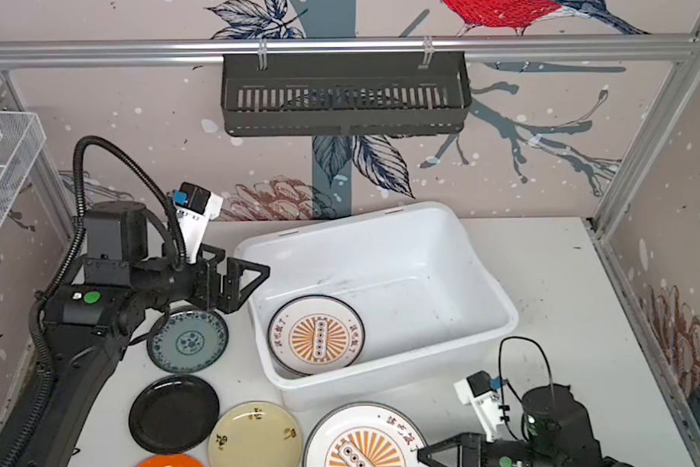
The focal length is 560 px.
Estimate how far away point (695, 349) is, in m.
0.976
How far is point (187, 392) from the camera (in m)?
0.954
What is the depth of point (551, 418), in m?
0.620
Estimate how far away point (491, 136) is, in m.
1.111
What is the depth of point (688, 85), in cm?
98.2
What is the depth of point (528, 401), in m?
0.653
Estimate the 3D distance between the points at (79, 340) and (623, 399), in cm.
89.7
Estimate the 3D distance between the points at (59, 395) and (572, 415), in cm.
52.4
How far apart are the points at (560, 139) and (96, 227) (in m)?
0.925
